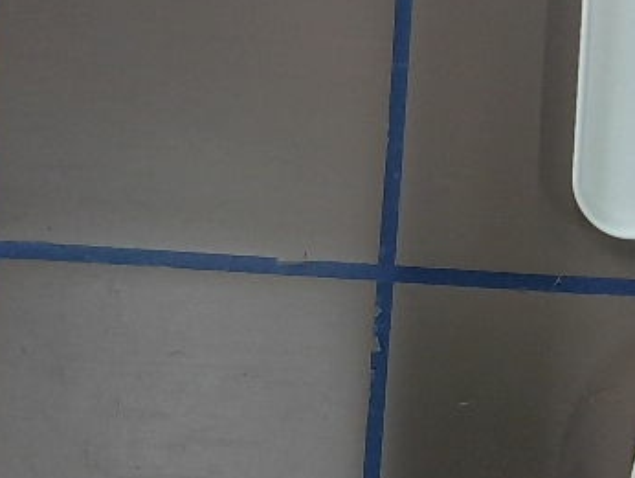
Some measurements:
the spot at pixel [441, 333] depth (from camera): 19.6 inches
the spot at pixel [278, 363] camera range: 19.8 inches
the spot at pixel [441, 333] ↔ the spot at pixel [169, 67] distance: 8.7 inches
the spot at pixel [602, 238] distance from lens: 19.3 inches
